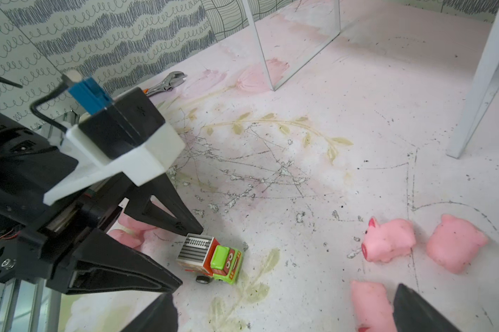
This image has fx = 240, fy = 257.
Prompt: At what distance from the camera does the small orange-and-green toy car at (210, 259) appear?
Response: 21.6 centimeters, roughly.

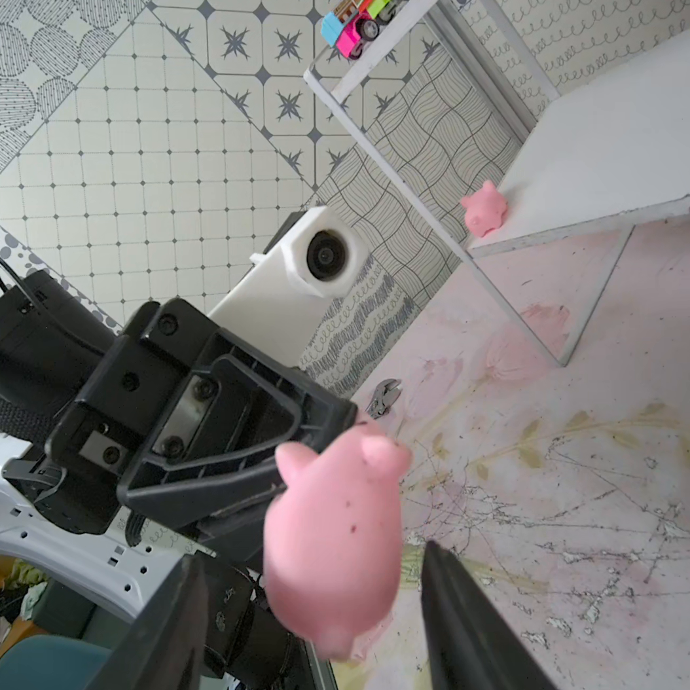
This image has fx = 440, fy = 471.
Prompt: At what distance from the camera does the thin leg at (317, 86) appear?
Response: 34.5 centimeters, roughly.

